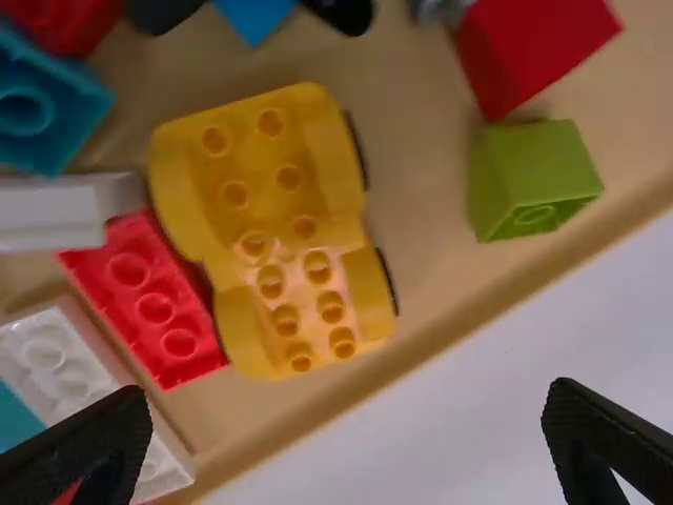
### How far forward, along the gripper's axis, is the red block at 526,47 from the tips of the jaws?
5.8 centimetres from the fingertips.

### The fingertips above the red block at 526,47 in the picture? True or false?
False.

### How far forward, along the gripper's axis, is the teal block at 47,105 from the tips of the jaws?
4.3 centimetres from the fingertips.

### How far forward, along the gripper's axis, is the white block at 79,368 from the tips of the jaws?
4.3 centimetres from the fingertips.

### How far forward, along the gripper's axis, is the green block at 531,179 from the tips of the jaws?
6.0 centimetres from the fingertips.

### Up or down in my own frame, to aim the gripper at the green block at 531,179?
It's up.

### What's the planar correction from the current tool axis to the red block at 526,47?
It's 5.0 centimetres right and 7.5 centimetres up in the gripper's frame.

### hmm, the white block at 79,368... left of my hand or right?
Left.

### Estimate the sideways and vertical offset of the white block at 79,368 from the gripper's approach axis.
Go 9.5 centimetres left and 2.7 centimetres down.

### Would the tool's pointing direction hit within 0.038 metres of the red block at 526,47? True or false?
False

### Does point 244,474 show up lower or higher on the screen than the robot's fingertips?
In the camera image, point 244,474 appears lower than the robot's fingertips.

